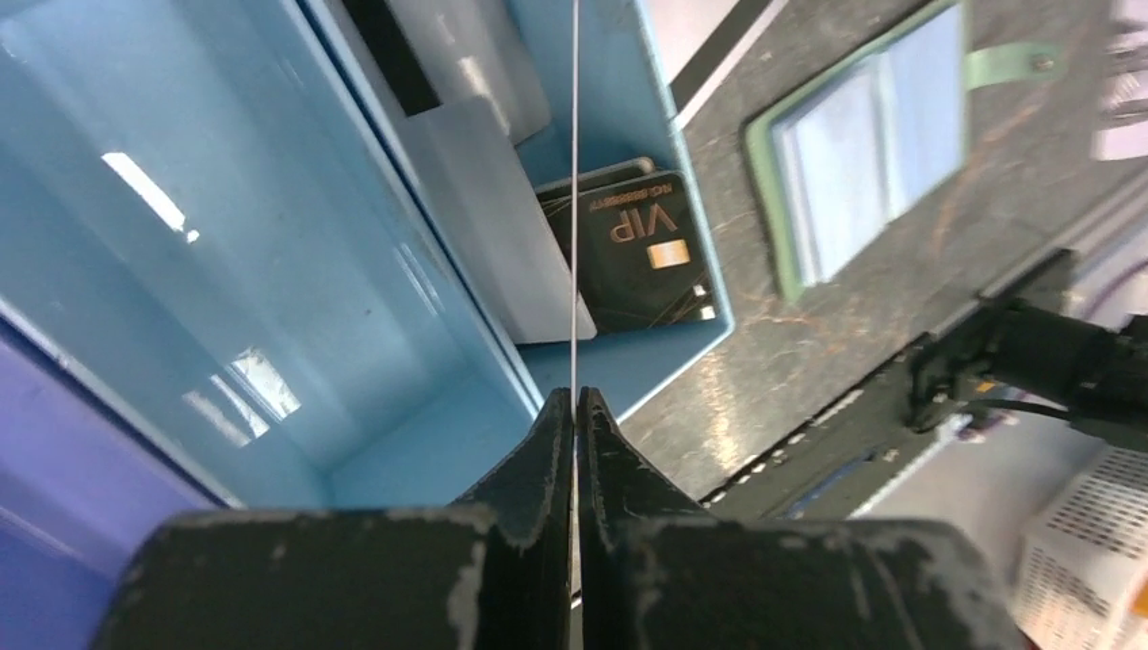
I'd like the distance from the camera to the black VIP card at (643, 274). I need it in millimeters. 189 mm.
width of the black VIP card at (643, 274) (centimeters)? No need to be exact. 4 cm.
